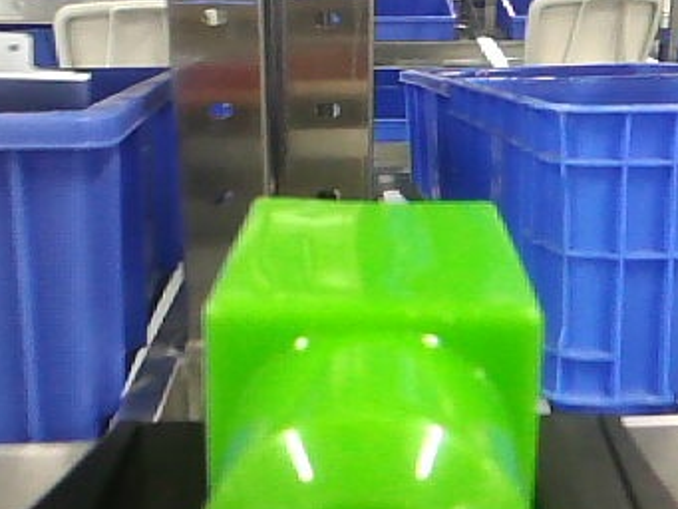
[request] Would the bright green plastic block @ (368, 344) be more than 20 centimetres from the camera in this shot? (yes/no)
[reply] No.
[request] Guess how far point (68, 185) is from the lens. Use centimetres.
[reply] Roughly 44.3 centimetres from the viewpoint.
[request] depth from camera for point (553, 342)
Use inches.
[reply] About 20.4 inches.
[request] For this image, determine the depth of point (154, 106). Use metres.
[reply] I'd say 0.510 metres.
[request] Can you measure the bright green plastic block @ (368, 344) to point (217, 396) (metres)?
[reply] 0.014 metres or so.
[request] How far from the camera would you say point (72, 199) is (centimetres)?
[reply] Its depth is about 44.6 centimetres.
